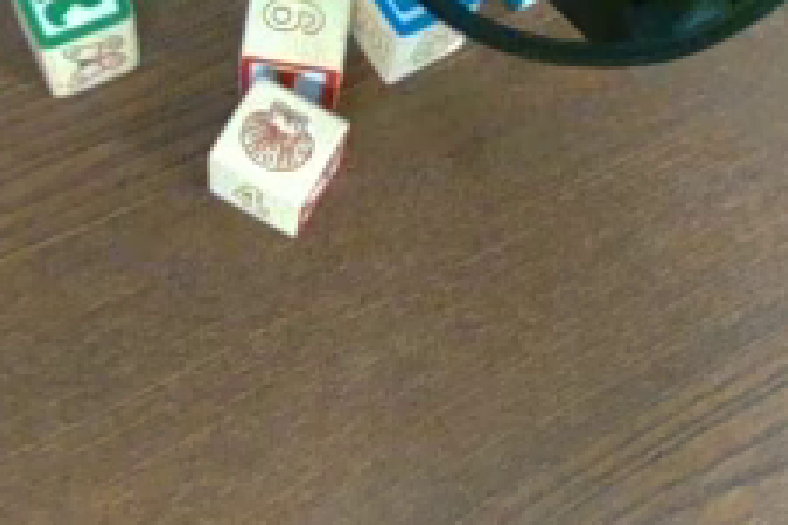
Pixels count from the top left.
> Distance of the pale block at pixel x=281, y=145 from the lens in centimeters?
roughly 32.3 cm
> I'm curious how wide the pale block at pixel x=281, y=145 is. Measure in centimeters.
roughly 3.3 cm
